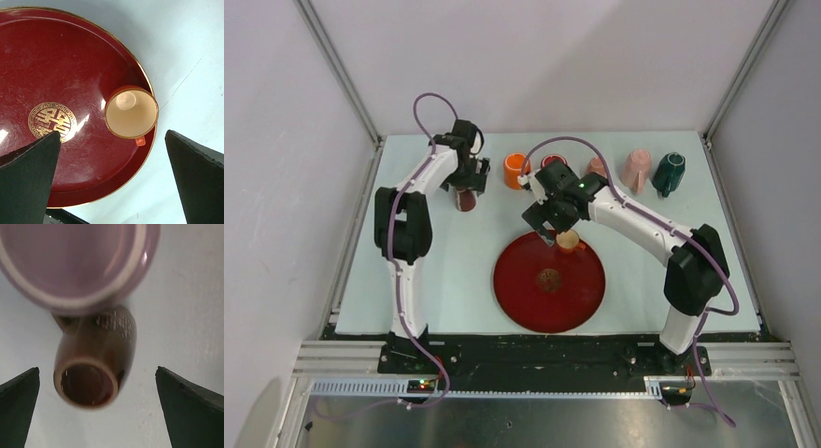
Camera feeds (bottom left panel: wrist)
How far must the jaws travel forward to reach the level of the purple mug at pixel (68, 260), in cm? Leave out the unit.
1

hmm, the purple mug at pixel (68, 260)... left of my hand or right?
left

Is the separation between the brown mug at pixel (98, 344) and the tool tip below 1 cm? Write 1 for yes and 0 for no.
0

